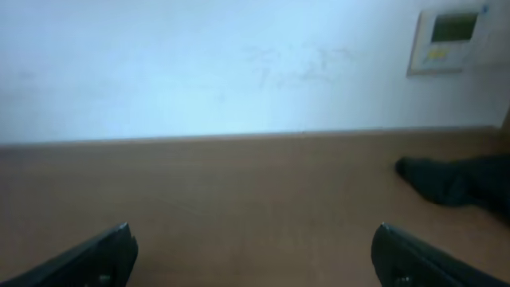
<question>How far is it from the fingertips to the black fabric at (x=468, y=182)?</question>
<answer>Around 42.4 cm.</answer>
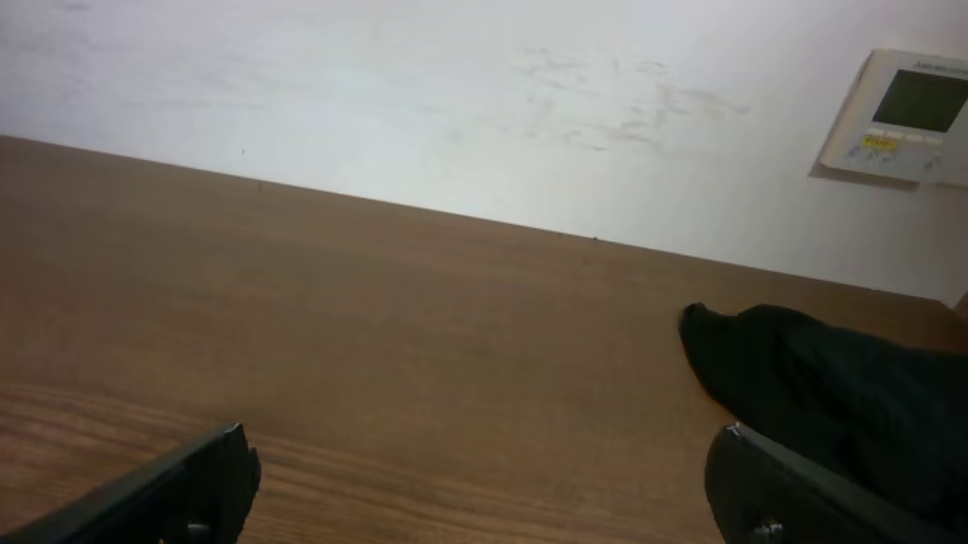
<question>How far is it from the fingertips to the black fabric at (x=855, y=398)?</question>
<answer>Around 41.6 cm.</answer>
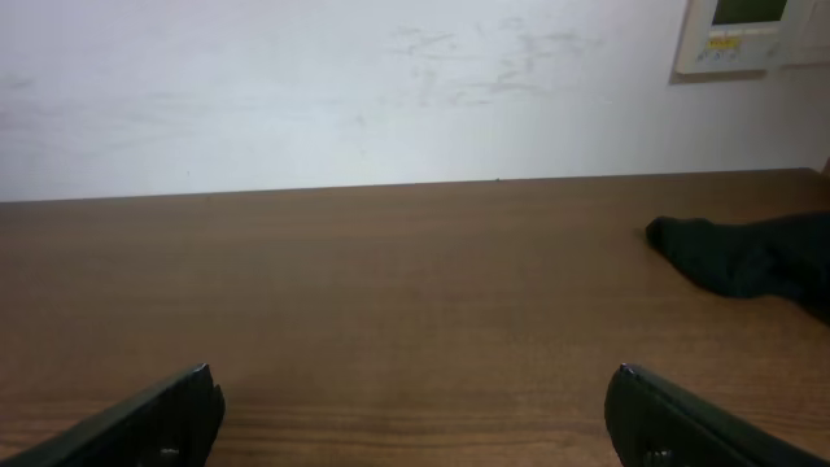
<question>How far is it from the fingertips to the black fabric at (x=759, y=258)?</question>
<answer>Around 41.4 cm.</answer>
